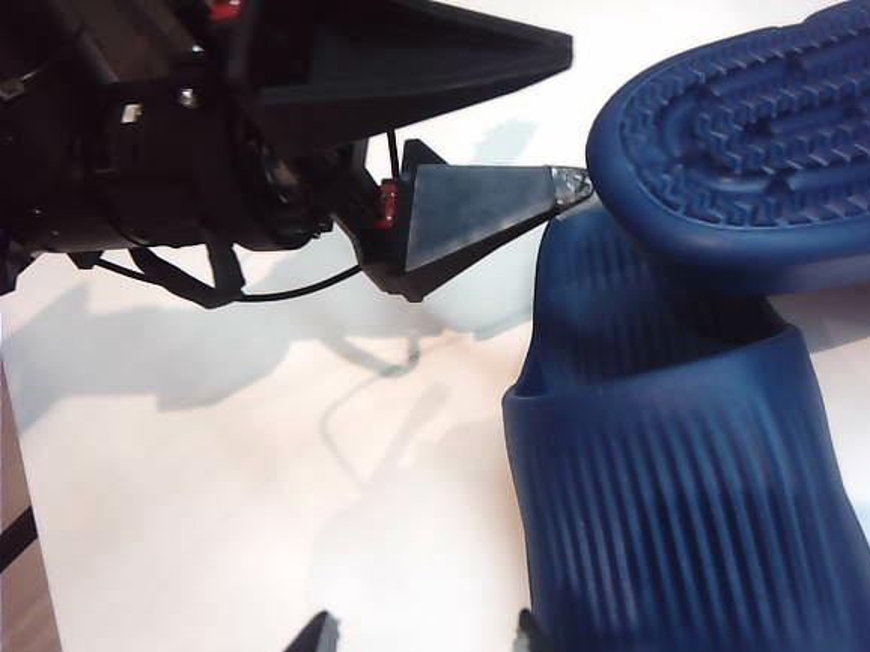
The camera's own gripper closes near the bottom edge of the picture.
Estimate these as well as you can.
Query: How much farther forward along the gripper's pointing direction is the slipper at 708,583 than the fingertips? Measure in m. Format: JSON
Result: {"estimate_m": 0.064}
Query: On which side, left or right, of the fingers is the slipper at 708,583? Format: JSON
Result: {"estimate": "right"}
